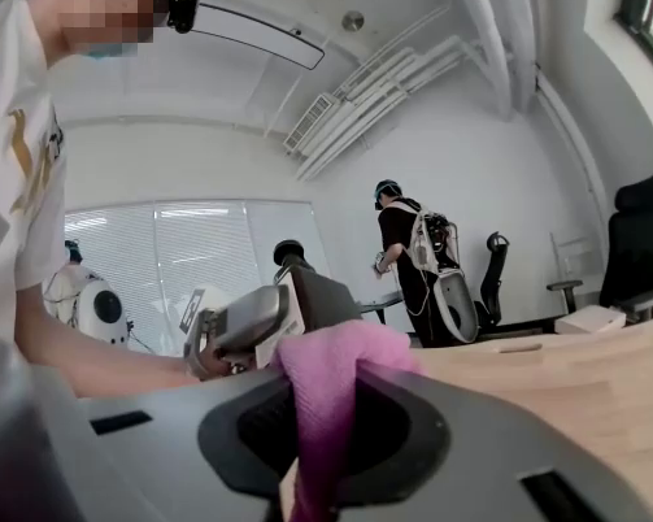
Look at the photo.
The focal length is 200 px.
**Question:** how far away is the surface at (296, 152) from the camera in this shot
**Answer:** 2.9 m

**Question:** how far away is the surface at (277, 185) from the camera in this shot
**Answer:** 2.7 m

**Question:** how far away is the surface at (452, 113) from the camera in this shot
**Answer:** 1.5 m

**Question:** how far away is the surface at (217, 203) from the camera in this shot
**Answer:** 2.2 m

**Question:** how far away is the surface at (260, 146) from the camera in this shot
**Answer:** 2.6 m

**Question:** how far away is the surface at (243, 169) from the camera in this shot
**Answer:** 2.4 m

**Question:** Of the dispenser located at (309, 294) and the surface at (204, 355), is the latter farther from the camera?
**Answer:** yes

